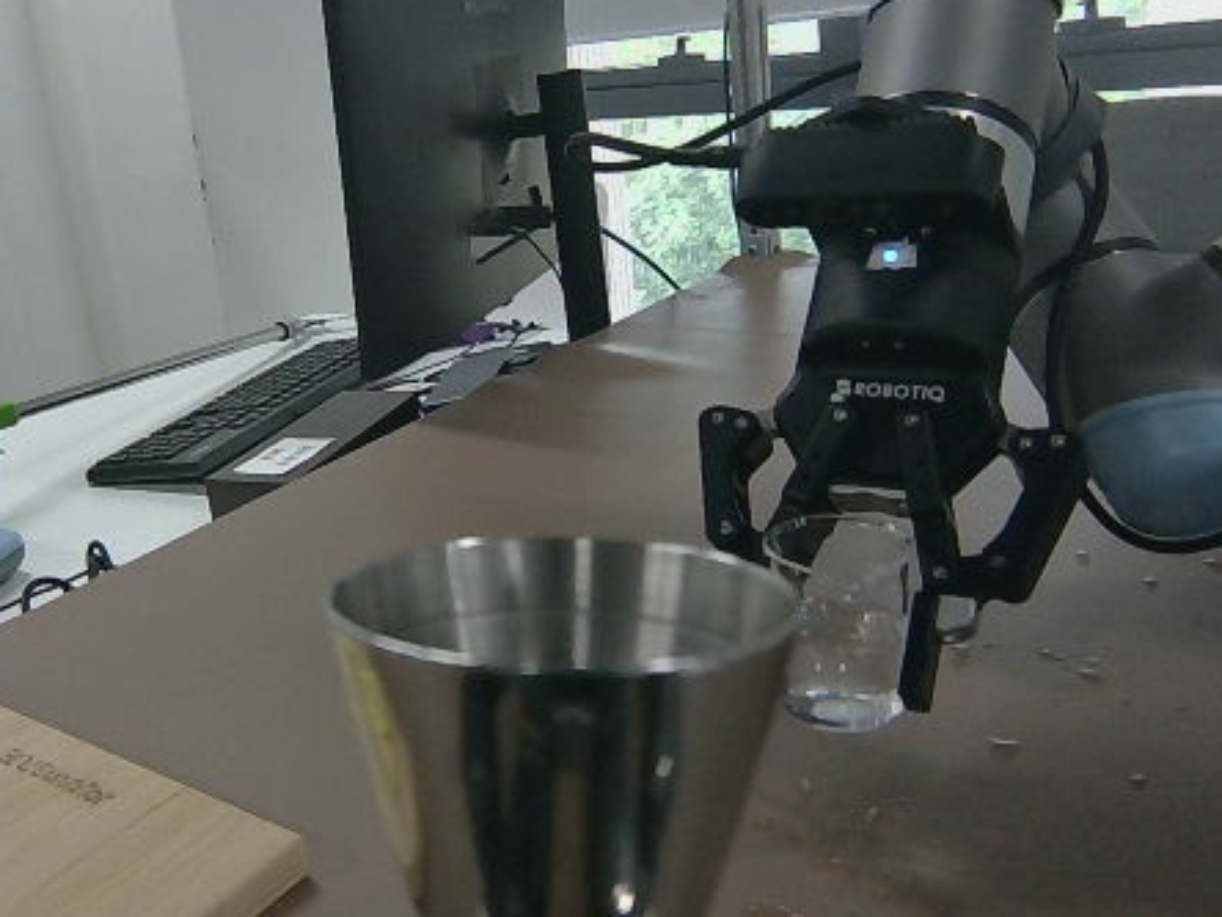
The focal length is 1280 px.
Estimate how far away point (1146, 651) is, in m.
0.543
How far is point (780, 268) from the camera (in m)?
1.323
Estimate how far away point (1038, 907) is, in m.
0.407
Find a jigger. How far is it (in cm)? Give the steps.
Location: (549, 810)
Endpoints: (375, 787), (747, 787)
Size in pixels = 747 - 375 = 372 px
Physical size ≈ 6.6 cm
Depth = focal length × physical size / size in pixels = 1280 × 6.6 / 372 = 22.7 cm
